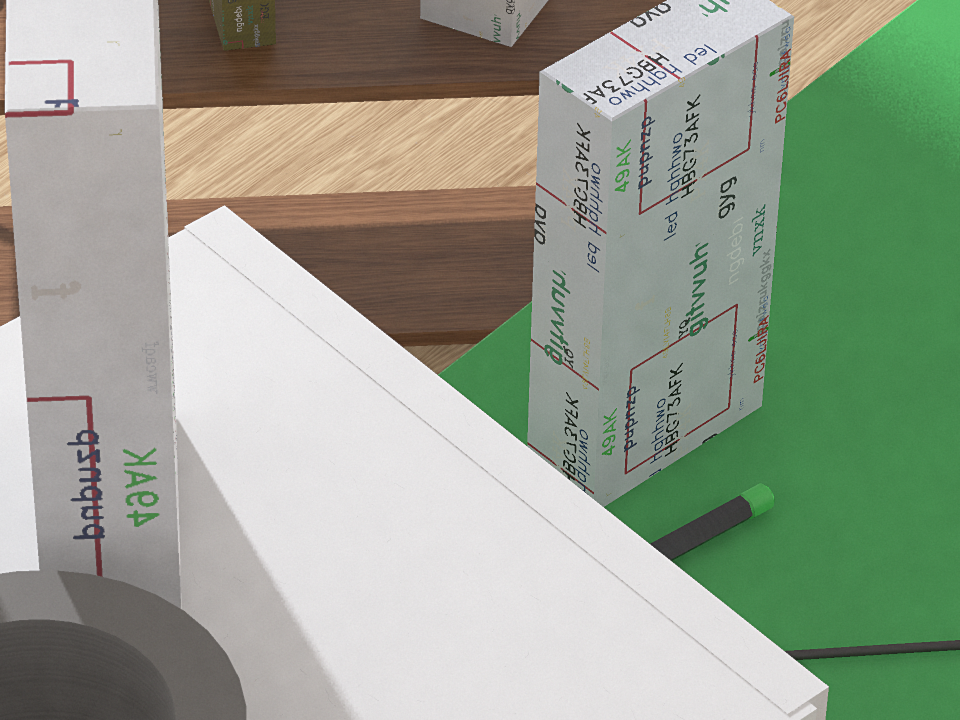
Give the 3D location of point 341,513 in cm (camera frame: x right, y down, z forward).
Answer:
(-4.0, 4.4, 122.9)

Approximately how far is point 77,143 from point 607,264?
0.466 m

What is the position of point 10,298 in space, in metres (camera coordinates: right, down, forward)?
(-0.330, -0.043, 2.984)

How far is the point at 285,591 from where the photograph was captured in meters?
1.205

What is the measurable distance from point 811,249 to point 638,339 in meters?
0.178

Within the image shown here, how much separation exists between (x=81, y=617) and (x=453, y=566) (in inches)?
5.11

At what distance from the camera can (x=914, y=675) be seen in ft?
5.024

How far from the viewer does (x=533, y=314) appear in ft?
5.108

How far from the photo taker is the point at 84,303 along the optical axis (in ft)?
3.610

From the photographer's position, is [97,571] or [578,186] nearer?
[97,571]

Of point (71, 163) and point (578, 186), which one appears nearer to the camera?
point (71, 163)

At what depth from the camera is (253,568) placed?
3.975 ft

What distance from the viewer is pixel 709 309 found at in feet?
5.153

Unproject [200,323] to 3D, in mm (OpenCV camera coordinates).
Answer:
(-85, -11, 1288)

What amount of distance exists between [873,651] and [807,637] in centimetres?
2.5

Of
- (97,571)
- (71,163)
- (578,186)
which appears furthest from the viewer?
(578,186)

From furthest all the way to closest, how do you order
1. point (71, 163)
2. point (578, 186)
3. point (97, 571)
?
1. point (578, 186)
2. point (97, 571)
3. point (71, 163)

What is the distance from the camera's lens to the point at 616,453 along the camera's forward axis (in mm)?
1578

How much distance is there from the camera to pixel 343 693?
1.176 meters

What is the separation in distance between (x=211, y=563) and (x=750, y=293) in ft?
1.380

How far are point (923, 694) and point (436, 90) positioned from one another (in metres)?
1.343

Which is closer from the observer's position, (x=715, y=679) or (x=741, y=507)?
(x=715, y=679)

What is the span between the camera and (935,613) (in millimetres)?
1555
